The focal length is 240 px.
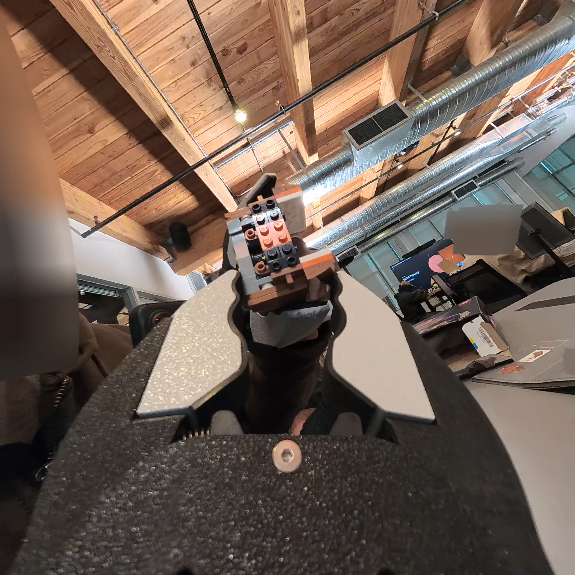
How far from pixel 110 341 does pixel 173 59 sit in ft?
8.457

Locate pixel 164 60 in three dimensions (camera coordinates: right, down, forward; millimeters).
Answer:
(-973, -1795, 1909)

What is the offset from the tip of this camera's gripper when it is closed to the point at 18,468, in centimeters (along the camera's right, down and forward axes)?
(-21.2, 15.1, 4.5)

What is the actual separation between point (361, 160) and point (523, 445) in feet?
10.251

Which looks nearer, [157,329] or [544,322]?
[157,329]

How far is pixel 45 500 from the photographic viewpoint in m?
0.046

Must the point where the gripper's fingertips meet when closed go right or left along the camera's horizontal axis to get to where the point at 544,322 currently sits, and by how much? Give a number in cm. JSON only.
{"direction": "right", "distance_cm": 48.9}

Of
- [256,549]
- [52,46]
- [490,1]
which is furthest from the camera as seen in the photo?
[490,1]

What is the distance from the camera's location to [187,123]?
94.75 inches

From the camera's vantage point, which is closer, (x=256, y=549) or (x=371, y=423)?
(x=256, y=549)

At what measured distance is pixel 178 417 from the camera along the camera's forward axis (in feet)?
0.199

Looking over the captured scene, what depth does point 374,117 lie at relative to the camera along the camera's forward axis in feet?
8.701

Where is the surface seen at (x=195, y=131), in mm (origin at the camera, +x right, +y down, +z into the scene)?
(-961, -1618, 2509)

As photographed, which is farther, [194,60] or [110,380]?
[194,60]

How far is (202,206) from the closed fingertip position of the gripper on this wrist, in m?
3.666

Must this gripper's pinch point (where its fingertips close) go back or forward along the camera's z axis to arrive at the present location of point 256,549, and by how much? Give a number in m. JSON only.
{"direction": "back", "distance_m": 0.106}

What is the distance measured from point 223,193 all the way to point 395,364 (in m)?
3.159

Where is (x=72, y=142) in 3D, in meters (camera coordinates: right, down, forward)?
(-1.840, -1.242, 2.069)

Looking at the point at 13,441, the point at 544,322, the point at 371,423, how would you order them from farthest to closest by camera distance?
the point at 544,322, the point at 13,441, the point at 371,423

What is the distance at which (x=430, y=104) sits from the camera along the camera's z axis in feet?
8.719

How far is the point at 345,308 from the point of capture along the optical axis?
0.099m

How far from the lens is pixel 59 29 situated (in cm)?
153.4

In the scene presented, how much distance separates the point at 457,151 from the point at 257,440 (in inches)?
253.20

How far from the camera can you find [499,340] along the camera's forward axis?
42.2 centimetres

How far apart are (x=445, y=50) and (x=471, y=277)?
10.328 ft

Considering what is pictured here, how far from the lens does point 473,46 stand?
305.5 centimetres

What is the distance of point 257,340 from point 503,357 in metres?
0.409
